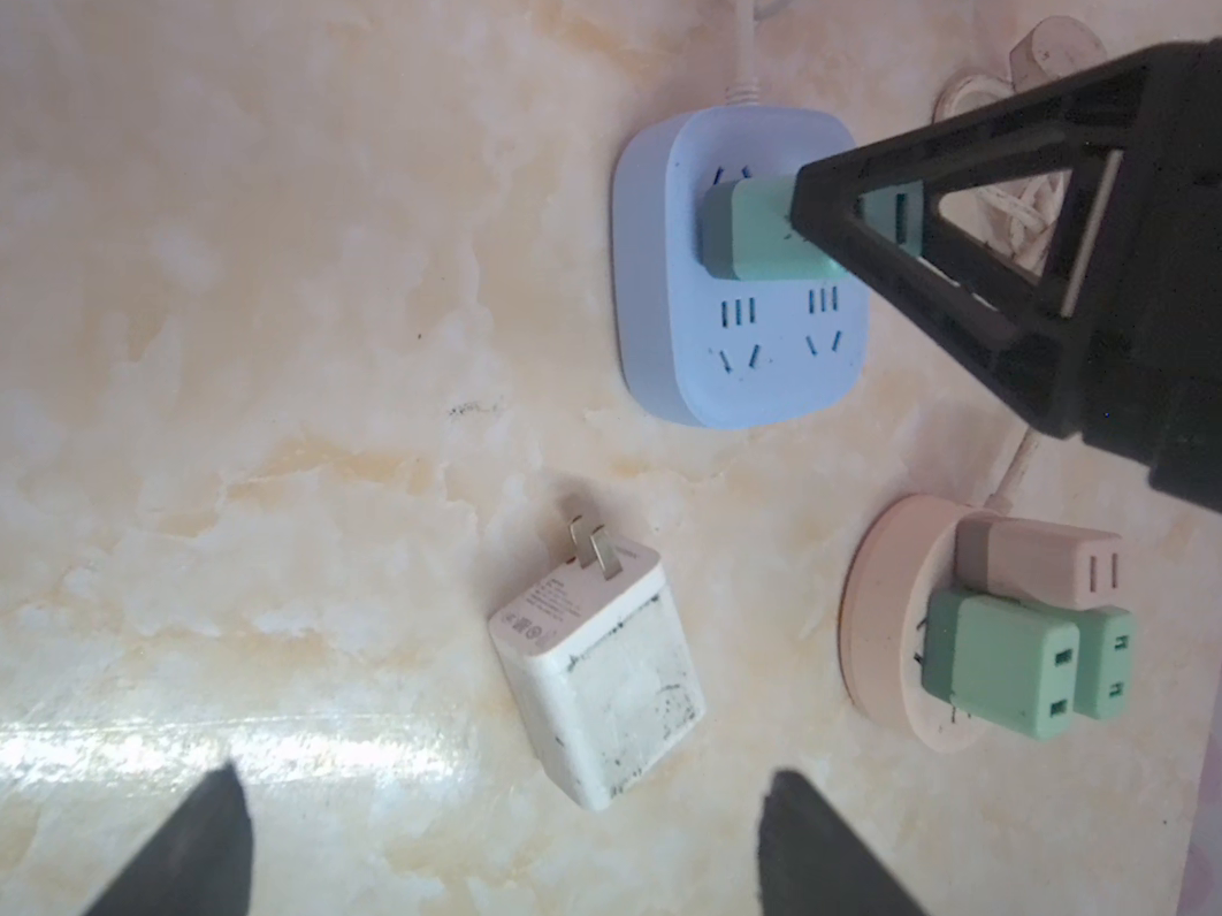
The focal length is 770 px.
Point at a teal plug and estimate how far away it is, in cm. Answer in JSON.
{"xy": [999, 666], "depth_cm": 29.2}
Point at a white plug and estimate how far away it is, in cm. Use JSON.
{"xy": [592, 647], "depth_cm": 22.6}
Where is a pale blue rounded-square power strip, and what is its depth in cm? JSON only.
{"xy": [738, 355], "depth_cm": 24.8}
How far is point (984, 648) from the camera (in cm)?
29.6
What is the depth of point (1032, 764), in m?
0.430
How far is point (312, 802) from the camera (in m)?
0.219
